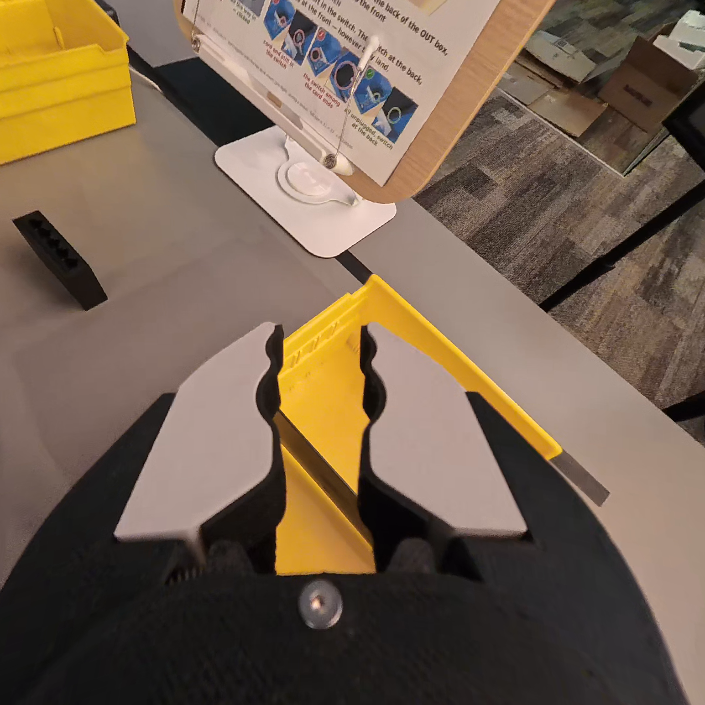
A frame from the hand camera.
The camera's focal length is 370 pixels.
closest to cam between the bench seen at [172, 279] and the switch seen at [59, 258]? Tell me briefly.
The switch, it seems.
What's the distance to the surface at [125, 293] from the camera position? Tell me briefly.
The surface at [125, 293] sits about 36.4 centimetres away.
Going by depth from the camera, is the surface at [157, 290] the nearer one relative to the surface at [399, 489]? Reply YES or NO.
NO
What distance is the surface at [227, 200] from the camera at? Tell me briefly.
About 45.5 centimetres from the camera.
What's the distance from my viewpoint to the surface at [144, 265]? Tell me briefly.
Around 38.4 centimetres.
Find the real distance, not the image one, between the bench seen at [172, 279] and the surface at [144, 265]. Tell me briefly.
Close to 3.4 centimetres.
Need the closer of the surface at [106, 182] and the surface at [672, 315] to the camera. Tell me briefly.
Going with the surface at [106, 182].
